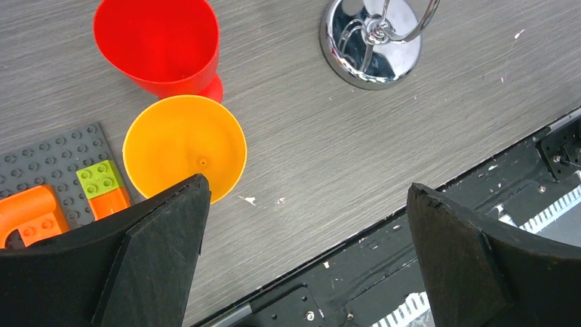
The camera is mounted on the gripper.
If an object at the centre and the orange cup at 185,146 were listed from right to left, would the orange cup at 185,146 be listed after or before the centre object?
after
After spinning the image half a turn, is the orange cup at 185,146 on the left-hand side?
no
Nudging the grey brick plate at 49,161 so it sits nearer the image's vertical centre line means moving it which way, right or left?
right
